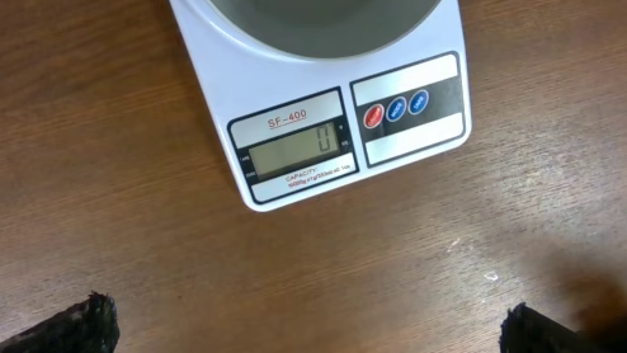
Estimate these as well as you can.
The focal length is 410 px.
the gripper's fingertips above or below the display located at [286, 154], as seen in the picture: Below.
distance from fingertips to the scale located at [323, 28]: 6 in.
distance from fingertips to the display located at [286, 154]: 6 in.
